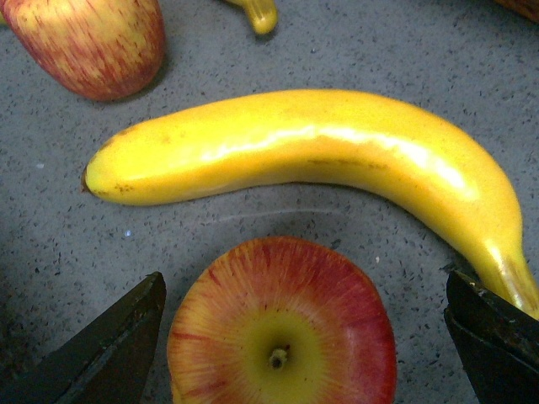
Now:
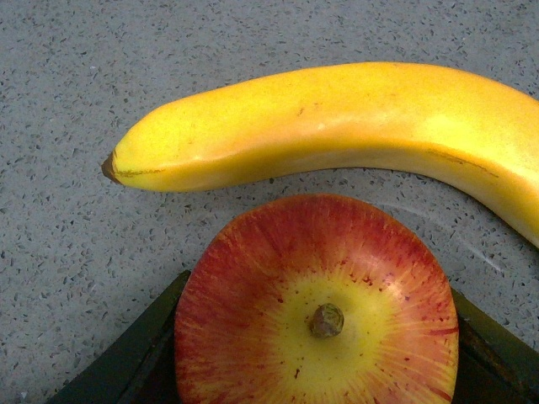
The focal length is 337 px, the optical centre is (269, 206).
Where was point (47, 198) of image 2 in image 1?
out of view
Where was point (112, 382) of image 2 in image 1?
on the gripper
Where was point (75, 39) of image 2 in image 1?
out of view
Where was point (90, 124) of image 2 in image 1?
out of view
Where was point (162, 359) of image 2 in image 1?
on the gripper
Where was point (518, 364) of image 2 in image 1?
on the gripper
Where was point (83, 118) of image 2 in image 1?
out of view
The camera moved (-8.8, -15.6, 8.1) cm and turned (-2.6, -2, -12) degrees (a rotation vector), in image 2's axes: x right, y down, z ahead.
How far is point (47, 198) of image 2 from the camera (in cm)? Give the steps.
In image 1: out of view, so can't triangulate
Depth by eye ~ 14.5 cm
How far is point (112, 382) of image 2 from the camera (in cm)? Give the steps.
In image 1: it moves with the camera, so can't triangulate
Depth by eye ~ 5.9 cm
